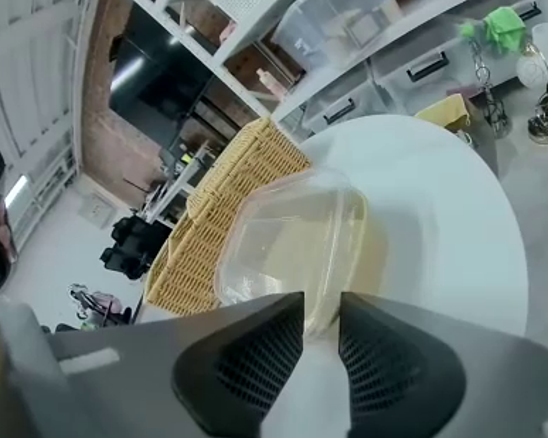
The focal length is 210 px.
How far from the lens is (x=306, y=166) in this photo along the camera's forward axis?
1.012 ft

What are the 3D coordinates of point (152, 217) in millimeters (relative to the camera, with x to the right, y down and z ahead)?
(-1551, 8, 2687)

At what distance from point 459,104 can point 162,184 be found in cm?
351.0

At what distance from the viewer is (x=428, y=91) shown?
68.3 centimetres

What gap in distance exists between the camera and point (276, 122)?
110.2 cm

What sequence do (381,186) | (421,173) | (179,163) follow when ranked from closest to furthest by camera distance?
(421,173), (381,186), (179,163)

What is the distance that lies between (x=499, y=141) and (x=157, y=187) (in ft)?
11.975

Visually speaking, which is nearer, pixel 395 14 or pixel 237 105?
pixel 395 14

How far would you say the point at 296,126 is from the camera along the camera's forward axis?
132.1 cm

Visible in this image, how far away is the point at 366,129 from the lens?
24.9 cm

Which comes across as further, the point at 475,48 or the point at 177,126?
the point at 177,126

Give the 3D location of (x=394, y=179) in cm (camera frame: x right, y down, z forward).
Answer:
(10.8, -3.5, 17.3)

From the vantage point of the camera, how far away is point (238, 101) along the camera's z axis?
5.595ft

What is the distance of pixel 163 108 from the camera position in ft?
4.774

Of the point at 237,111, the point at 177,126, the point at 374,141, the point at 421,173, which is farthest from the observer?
the point at 237,111

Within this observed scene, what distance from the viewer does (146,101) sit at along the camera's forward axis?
142.6 centimetres

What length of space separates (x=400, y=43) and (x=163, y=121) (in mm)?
1709

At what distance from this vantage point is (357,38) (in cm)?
59.3

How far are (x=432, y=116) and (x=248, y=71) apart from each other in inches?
53.50

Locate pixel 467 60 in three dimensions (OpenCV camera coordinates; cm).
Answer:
(70.5, -59.4, 46.7)

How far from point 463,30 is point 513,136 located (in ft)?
1.637

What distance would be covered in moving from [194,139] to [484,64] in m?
2.433

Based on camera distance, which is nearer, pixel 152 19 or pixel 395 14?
pixel 395 14
